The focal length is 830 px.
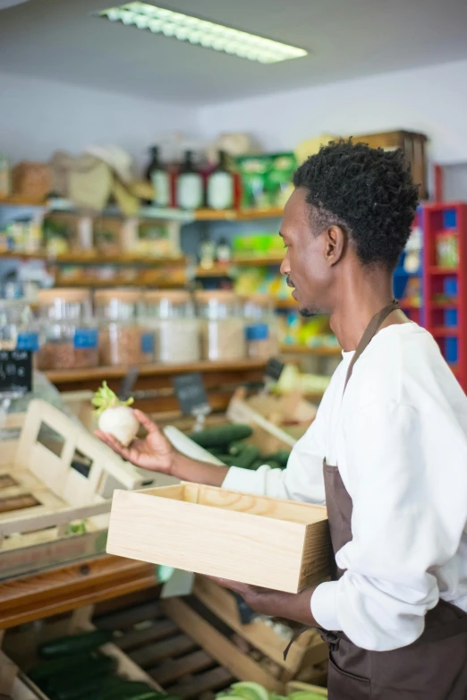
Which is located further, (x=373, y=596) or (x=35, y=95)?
(x=35, y=95)

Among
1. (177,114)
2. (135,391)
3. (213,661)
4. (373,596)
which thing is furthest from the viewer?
(177,114)

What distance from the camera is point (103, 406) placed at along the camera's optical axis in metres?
2.32

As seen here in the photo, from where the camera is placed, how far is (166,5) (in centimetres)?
529

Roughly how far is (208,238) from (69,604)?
22.7 ft

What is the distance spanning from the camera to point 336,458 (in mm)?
1496

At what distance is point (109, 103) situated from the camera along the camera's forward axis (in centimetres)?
812

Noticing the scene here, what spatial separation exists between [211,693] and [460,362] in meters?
4.08

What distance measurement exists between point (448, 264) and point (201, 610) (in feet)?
12.9

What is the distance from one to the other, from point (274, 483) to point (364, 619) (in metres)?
0.60

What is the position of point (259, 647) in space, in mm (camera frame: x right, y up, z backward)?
(89, -1003, -2799)

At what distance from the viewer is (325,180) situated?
4.97 ft

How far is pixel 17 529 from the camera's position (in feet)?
6.51

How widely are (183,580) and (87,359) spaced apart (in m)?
1.05

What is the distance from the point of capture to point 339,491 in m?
1.48

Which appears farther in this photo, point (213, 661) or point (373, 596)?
point (213, 661)

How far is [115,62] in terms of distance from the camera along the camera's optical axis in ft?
22.6

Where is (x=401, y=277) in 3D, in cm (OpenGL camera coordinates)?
(134, 57, -662)

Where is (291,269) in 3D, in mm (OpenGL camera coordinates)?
(110, 152, -1578)

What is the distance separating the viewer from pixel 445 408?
1366 mm

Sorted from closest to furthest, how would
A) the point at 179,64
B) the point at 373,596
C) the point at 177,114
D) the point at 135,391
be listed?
the point at 373,596 → the point at 135,391 → the point at 179,64 → the point at 177,114

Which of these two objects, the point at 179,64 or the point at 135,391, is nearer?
the point at 135,391

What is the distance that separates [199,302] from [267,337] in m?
0.37
